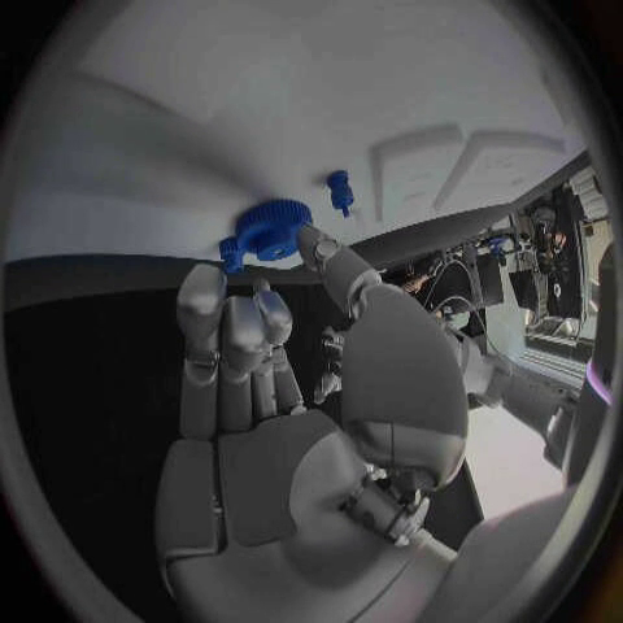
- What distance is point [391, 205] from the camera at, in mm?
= 135
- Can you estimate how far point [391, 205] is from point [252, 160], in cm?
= 12.2
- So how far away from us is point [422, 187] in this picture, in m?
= 0.106
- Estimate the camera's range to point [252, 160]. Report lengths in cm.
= 6.9
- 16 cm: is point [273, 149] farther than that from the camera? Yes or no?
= no
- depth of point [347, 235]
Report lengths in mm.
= 207
